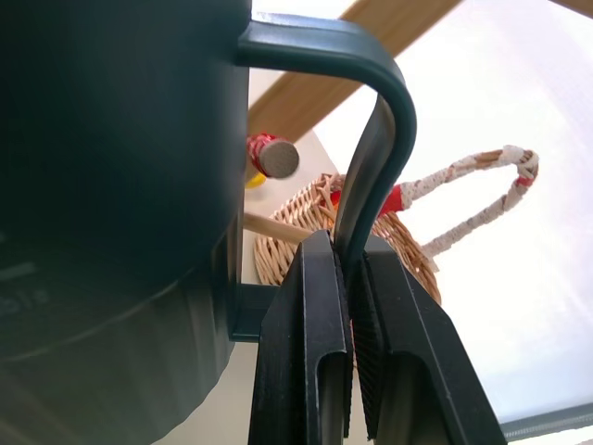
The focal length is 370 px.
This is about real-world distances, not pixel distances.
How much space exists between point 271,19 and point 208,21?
0.011 m

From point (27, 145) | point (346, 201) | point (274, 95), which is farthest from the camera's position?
point (274, 95)

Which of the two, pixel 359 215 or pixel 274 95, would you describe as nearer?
pixel 359 215

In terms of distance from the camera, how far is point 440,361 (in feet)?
0.191

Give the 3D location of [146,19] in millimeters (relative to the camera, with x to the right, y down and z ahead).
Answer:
(-21, -30, 53)

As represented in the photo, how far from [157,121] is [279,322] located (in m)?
0.041

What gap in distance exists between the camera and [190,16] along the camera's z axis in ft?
0.184

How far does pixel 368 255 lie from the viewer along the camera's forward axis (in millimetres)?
77

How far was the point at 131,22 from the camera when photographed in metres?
0.051

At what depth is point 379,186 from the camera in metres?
0.067

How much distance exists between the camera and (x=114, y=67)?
0.173 ft

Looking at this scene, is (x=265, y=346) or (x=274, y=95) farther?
(x=274, y=95)

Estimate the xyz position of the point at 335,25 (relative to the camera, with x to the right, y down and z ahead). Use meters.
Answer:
(0.008, -0.034, 0.063)

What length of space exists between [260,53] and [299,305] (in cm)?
4.4

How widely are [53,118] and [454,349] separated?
0.237 feet

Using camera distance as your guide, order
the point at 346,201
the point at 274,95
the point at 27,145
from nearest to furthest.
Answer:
the point at 27,145 → the point at 346,201 → the point at 274,95

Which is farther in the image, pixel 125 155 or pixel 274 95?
pixel 274 95

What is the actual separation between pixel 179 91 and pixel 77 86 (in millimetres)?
15

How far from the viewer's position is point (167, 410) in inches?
4.04

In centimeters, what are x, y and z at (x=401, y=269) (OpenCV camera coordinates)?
(2.2, 0.9, 7.3)

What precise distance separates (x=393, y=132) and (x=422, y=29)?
97 millimetres

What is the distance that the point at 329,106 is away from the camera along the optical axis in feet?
0.468

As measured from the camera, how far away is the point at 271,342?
64mm
